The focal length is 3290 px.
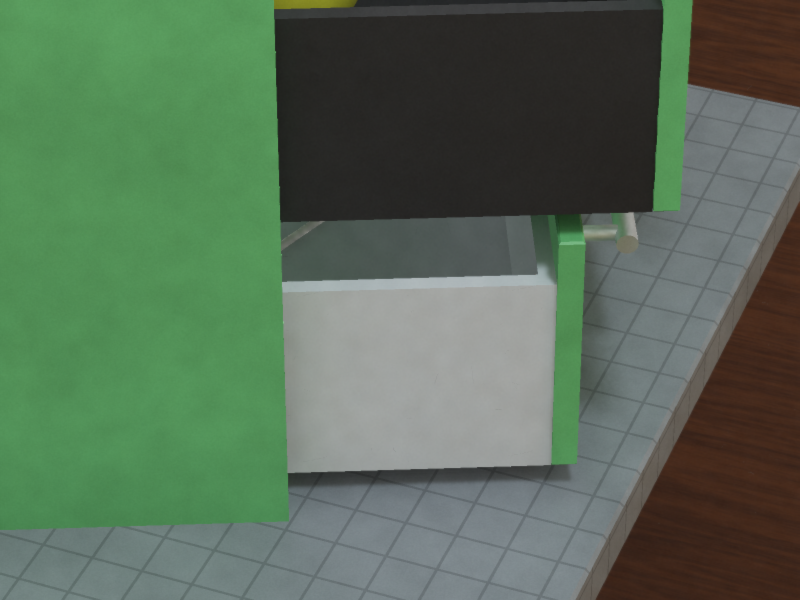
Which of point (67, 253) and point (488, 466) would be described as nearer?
point (67, 253)

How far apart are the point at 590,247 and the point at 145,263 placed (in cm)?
34.1

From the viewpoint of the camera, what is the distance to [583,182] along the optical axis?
1460mm

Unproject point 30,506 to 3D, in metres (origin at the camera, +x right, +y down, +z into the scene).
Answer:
(-0.172, 0.096, 1.532)

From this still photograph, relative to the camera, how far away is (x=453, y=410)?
60.43 inches

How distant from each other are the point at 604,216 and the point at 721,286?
3.32 inches

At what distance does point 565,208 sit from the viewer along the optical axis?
1.47 metres

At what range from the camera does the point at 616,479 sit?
5.145ft

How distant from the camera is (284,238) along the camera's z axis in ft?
5.58

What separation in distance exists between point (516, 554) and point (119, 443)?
19.1 cm

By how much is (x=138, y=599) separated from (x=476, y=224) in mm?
315

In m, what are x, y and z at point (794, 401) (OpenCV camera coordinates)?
(0.286, 0.074, 2.386)

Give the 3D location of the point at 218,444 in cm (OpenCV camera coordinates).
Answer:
(-8.4, 6.6, 151.4)

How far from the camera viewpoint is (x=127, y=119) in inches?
55.31

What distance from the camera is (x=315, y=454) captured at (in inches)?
60.92

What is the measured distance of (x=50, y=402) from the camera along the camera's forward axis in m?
1.50

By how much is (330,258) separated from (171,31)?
1.066 ft

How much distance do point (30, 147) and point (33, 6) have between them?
71 mm

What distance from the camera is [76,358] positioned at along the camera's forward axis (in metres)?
1.48

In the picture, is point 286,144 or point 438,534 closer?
point 286,144
